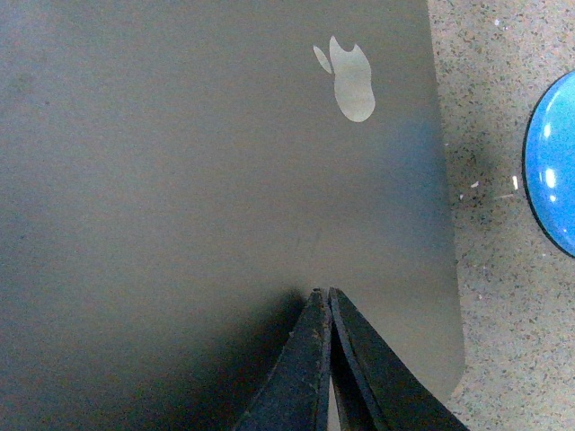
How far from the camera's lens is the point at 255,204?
0.309 ft

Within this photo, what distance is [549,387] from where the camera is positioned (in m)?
0.238

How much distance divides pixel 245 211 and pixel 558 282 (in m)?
0.249

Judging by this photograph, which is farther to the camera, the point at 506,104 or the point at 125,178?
the point at 506,104

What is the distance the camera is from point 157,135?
78 millimetres

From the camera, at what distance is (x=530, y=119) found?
0.773ft

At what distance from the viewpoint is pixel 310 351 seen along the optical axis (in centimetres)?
7.3

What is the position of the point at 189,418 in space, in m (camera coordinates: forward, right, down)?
(0.077, -0.022, 0.043)

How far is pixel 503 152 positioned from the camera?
23.2 centimetres

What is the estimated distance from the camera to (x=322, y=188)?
0.109m

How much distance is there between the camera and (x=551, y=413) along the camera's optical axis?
0.238 m

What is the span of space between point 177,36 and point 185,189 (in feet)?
0.113

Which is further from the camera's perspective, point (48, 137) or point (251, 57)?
point (251, 57)

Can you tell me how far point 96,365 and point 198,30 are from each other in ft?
0.249

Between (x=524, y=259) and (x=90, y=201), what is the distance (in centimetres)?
25.7

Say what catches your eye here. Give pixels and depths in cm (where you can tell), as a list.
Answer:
- shiny logo [345, 81]
- glossy blue disc [557, 171]: 22.3 cm

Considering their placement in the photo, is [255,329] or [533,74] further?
[533,74]

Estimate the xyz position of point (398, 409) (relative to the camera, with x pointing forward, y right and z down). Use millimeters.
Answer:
(60, 19, 32)
